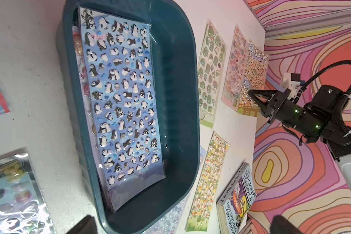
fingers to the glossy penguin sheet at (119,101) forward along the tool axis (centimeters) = 16.1
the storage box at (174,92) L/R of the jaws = left
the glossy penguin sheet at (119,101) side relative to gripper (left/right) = left
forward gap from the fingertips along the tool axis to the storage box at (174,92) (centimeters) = 21.0
